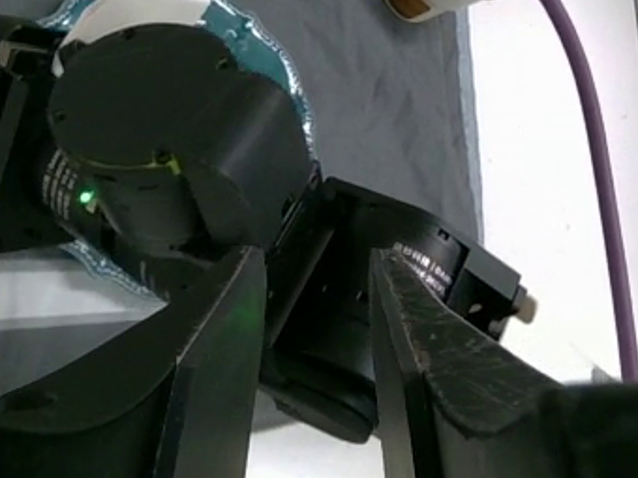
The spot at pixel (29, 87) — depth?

28.9 centimeters.

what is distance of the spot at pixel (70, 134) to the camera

21.5 centimeters.

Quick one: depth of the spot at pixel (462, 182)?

62.8 centimeters.

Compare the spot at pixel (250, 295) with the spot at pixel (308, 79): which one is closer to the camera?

The spot at pixel (250, 295).

